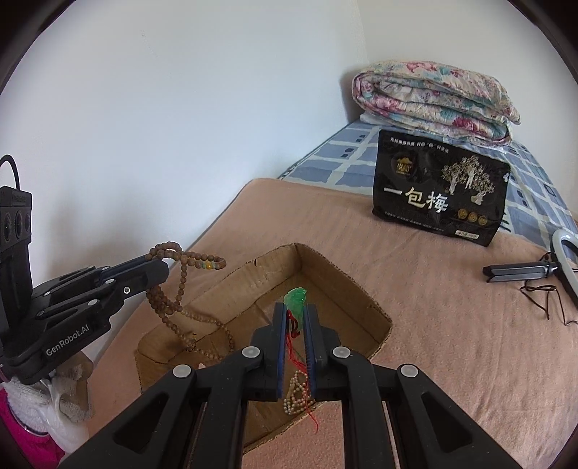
**What's the range from the camera to the spot at pixel (254,101)?
a) 27.1 cm b) 10.3 cm c) 44.1 cm d) 16.7 cm**
c) 44.1 cm

**Depth estimate for the spot at pixel (459,145), please.
a) 27.5 cm b) 59.3 cm c) 128.0 cm d) 12.7 cm**
b) 59.3 cm

**How far does the spot at pixel (203,304) lie from the point of view of this shot?
a) 25.5 cm b) 52.5 cm**
a) 25.5 cm

**In this picture, how far from the camera is the spot at pixel (357,421)?
a) 4.6 cm b) 2.9 cm**
a) 4.6 cm

